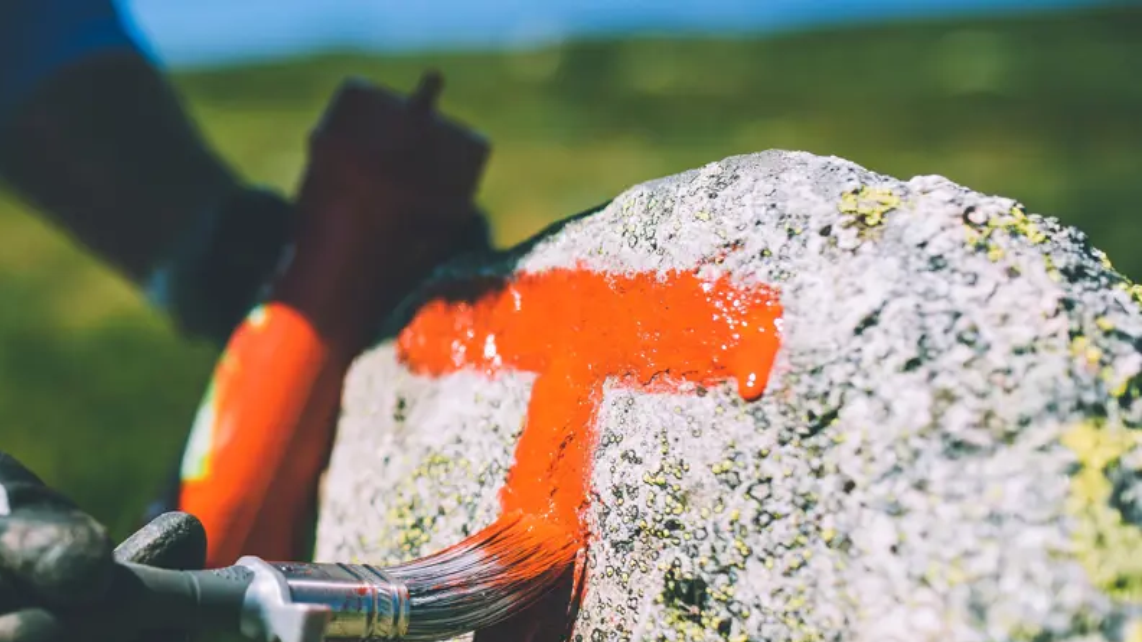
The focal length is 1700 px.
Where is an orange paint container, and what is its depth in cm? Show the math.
Position in the image: (326, 313)
Opposite edges: (209, 560), (434, 75)
Span in pixels = sqrt((434 - 209)^2 + (560 - 75)^2) = 535 px
Real span ≈ 24.1 cm
Depth = focal length * real span / span in pixels = 1700 * 24.1 / 535 = 76.6 cm
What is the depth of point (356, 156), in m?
0.766
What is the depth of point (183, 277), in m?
0.859
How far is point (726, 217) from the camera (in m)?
0.534
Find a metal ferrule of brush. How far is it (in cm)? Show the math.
Position in the image: (352, 600)
Opposite edges: (276, 567), (408, 625)
Span in pixels = sqrt((408 - 276)^2 + (625 - 567)^2) = 144 px
Real span ≈ 4.5 cm
Depth = focal length * real span / span in pixels = 1700 * 4.5 / 144 = 53.1 cm
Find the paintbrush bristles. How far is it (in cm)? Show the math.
Position in the image: (485, 576)
Opposite edges: (411, 610), (571, 537)
Span in pixels = sqrt((571 - 411)^2 + (610 - 537)^2) = 176 px
Real span ≈ 5.9 cm
Depth = focal length * real span / span in pixels = 1700 * 5.9 / 176 = 57.0 cm
